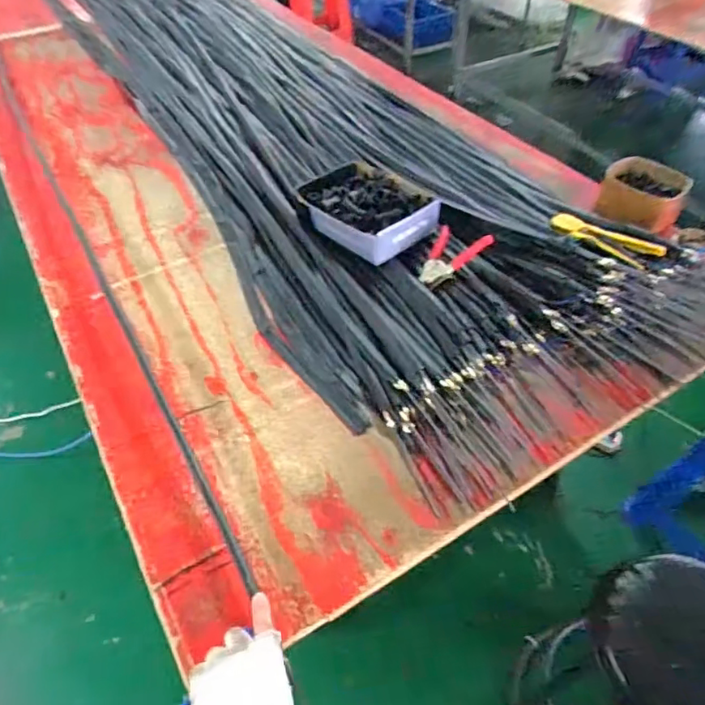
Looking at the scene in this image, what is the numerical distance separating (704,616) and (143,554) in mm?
892

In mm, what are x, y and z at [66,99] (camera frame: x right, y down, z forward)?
(-867, -769, 1646)

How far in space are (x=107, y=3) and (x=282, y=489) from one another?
2.369m

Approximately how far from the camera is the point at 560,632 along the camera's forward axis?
3.752 ft

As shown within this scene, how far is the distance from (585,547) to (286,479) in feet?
4.386

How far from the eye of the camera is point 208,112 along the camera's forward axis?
1.587 m

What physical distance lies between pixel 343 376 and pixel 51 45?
1.839 meters

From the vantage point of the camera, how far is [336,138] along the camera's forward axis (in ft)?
4.680

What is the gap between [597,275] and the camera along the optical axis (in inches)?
37.19

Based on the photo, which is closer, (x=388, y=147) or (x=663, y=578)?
(x=663, y=578)

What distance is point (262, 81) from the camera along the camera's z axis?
1682mm

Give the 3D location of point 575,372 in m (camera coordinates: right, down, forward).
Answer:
(0.367, 0.033, 0.891)

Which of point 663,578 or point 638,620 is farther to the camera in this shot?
point 638,620

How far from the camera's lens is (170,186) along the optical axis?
133.1 cm

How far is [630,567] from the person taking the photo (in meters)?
0.921

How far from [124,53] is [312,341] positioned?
1564mm

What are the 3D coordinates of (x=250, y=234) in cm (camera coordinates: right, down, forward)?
(-22.2, -25.7, 118.2)

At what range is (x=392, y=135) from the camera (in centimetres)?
141.3

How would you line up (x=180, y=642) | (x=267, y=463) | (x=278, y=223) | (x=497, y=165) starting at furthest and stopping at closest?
(x=497, y=165) > (x=278, y=223) > (x=267, y=463) > (x=180, y=642)

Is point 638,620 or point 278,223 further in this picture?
point 278,223

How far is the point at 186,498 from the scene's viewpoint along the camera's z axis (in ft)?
2.550

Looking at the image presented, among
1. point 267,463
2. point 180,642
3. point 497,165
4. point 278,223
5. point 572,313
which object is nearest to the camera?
point 180,642

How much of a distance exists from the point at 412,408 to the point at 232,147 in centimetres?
97.9
